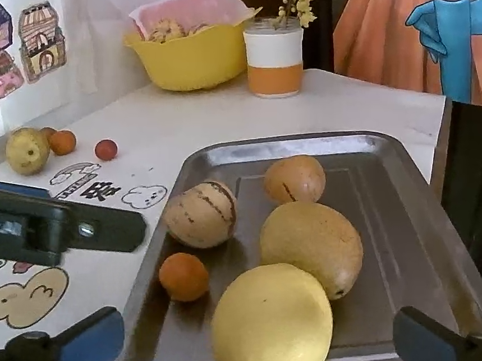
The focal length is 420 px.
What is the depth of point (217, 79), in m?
0.604
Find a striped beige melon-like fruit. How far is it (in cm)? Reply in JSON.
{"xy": [201, 213], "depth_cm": 27.3}
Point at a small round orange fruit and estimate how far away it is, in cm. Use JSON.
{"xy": [184, 276], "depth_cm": 24.1}
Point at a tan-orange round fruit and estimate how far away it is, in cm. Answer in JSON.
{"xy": [294, 178], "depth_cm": 30.3}
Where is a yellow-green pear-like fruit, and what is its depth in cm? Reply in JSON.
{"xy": [28, 152], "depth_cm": 40.4}
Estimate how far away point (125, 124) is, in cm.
53.6
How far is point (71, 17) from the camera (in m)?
0.520
